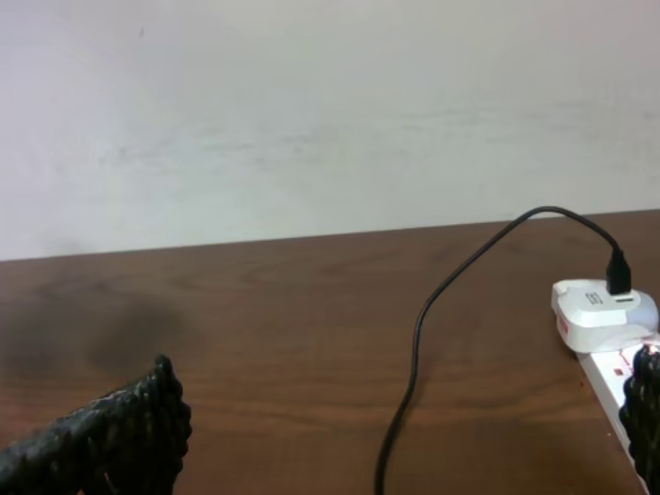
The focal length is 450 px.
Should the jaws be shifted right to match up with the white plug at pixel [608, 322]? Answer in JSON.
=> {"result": true}
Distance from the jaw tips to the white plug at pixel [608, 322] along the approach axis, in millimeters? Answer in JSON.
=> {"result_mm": 203}
